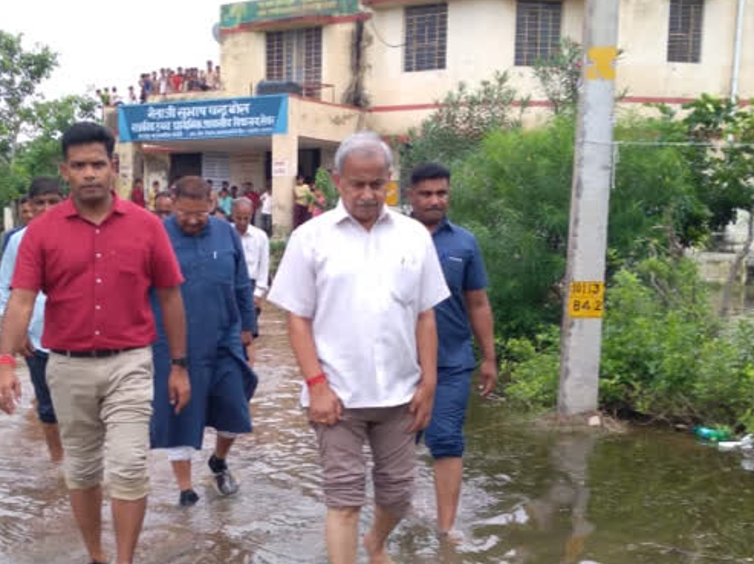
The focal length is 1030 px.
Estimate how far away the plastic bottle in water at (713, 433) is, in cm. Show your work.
Opposite edges: (694, 431), (731, 437)
Physical size ≈ 27.2 cm
Size in the image = √((731 − 694)² + (437 − 431)²) = 37 px
Depth = focal length × physical size / size in the image = 1030 × 27.2 / 37 = 757.2 cm
